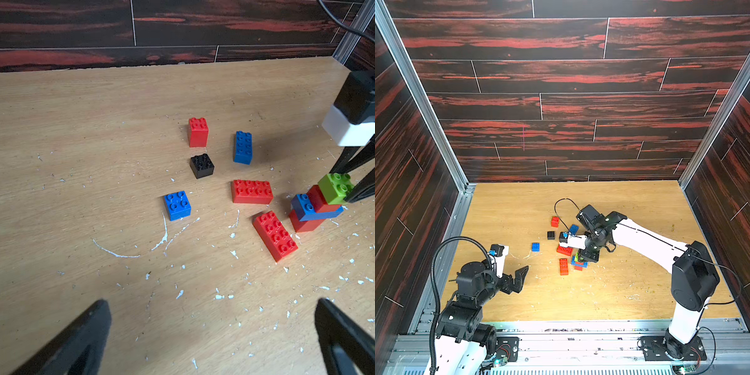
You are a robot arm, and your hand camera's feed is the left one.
### In the real world, how wide is the blue square @ column 177, row 205?
A: 3 cm
B: 6 cm
A

### Find the depth of the blue brick @ column 305, row 208.
A: 29 cm
B: 15 cm
A

### please estimate depth for the blue square @ column 177, row 205
A: 83 cm
B: 30 cm
C: 18 cm
D: 50 cm
B

